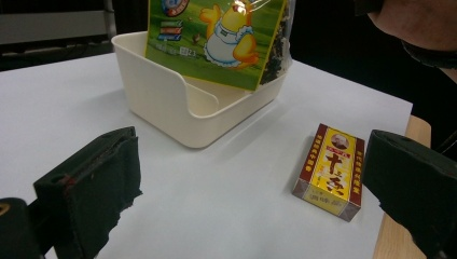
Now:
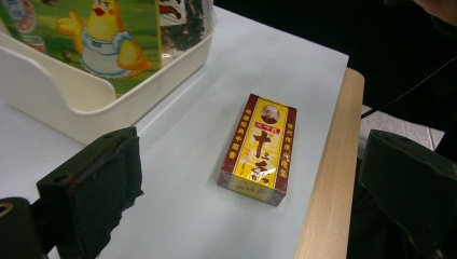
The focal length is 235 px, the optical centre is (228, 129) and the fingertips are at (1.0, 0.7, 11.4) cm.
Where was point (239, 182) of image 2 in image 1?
[315, 192]
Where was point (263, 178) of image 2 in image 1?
[338, 191]
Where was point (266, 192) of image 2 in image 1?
[340, 204]
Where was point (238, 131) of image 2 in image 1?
[312, 150]
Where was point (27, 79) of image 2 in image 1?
[166, 83]
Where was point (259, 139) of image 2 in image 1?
[331, 159]
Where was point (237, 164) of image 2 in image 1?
[313, 176]
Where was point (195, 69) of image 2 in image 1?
[269, 101]
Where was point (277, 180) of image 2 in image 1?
[351, 195]
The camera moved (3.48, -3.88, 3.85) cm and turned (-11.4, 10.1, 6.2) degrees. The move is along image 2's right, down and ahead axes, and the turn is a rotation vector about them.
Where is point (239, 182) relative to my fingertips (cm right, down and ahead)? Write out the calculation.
In image 1: (315, 192)
Lens distortion: small
With the camera's turn undone = (315, 192) rotated by (11.4, -10.1, -6.2) degrees = (272, 135)
Disparity in y = 135 − 182 = -47 px
Pixels from centre = 135 − 129 = 6 px
Depth = (focal length × move down − pixels from centre × move ahead) / disparity = (235 × (-3.88) − 6 × 3.85) / (-47) = (-911.8 − 23.1) / (-47) = -934.9 / (-47) = 19.9 cm
Right of the camera = (x − centre x) × depth / focal length = (239 − 228) × 19.9 / 235 = 0.9 cm
Down from the camera = (y − centre y) × depth / focal length = (182 − 129) × 19.9 / 235 = 4.5 cm
From the fingertips = (right, down, depth) − fingertips = (0.9, 4.5, 19.9) − (1.0, 0.7, 11.4) = (-0.1, 3.8, 8.5) cm
Is that point where the fingertips would close? no
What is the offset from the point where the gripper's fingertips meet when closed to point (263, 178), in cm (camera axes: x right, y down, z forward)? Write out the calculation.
In image 1: (338, 191)
Lens distortion: small
With the camera's turn undone = (338, 191) rotated by (11.4, -10.1, -6.2) degrees = (292, 132)
Disparity in y = 132 − 178 = -46 px
Pixels from centre = 132 − 129 = 3 px
Depth = (focal length × move down − pixels from centre × move ahead) / disparity = (235 × (-3.88) − 3 × 3.85) / (-46) = (-911.8 − 11.55) / (-46) = -923.35 / (-46) = 20.1 cm
Right of the camera = (x − centre x) × depth / focal length = (263 − 228) × 20.1 / 235 = 3.0 cm
Down from the camera = (y − centre y) × depth / focal length = (178 − 129) × 20.1 / 235 = 4.2 cm
From the fingertips = (right, down, depth) − fingertips = (3.0, 4.2, 20.1) − (1.0, 0.7, 11.4) = (2.0, 3.5, 8.7) cm
Is that point where the fingertips would close? no
